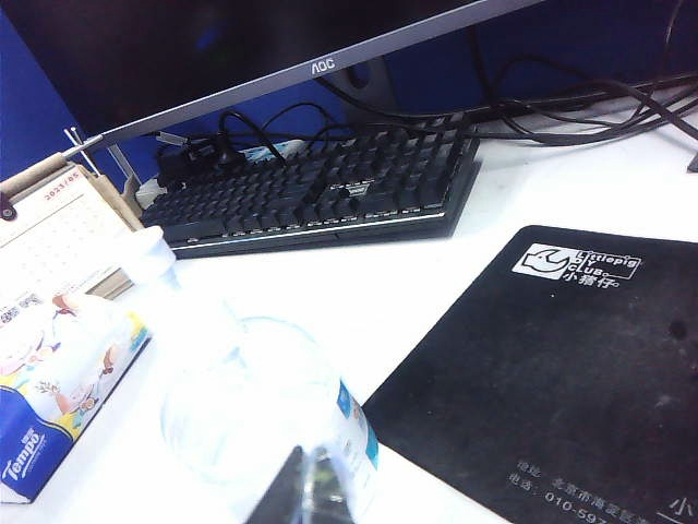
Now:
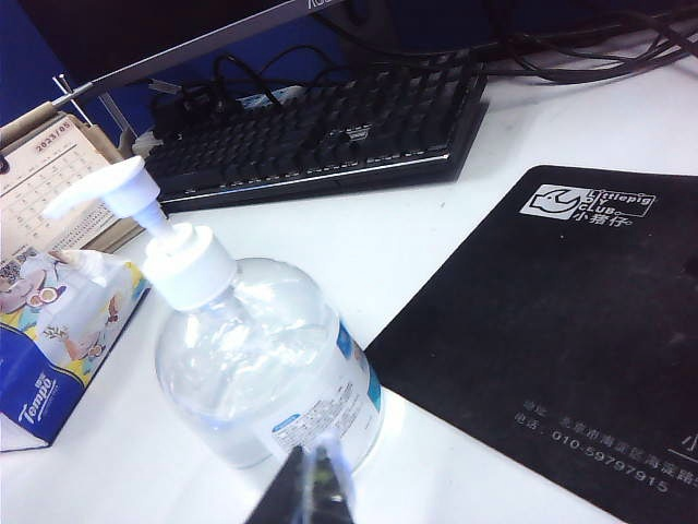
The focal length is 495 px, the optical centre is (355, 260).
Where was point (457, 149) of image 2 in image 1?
[452, 206]
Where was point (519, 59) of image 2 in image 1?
[510, 121]
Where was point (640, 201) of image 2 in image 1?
[626, 263]
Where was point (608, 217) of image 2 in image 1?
[596, 278]
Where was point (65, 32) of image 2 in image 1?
[79, 87]
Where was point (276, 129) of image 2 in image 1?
[278, 182]
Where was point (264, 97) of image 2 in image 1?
[266, 150]
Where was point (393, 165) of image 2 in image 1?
[390, 221]
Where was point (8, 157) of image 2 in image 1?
[16, 206]
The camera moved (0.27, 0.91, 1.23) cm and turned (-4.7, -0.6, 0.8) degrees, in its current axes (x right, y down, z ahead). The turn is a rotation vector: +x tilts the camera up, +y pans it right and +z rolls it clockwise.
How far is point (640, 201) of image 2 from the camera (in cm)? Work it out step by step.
In image 1: (626, 263)
Lens distortion: small
Corrected for the turn = (626, 263) rotated by (4.7, 0.6, -0.8) degrees = (633, 218)
Parallax in y = 218 - 201 = 17 px
Pixels from centre = 218 - 260 = -42 px
Depth = (focal length * move down - pixels from centre * move ahead) / parallax = (495 * 0.91 - (-42) * 1.23) / 17 = (450.45 - (-51.66)) / 17 = 502.11 / 17 = 29.5 cm
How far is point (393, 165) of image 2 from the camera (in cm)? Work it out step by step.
In image 1: (390, 221)
Lens distortion: small
Corrected for the turn = (390, 221) rotated by (4.7, 0.6, -0.8) degrees = (395, 179)
Parallax in y = 179 - 165 = 14 px
Pixels from centre = 179 - 260 = -81 px
Depth = (focal length * move down - pixels from centre * move ahead) / parallax = (495 * 0.91 - (-81) * 1.23) / 14 = (450.45 - (-99.63)) / 14 = 550.08 / 14 = 39.3 cm
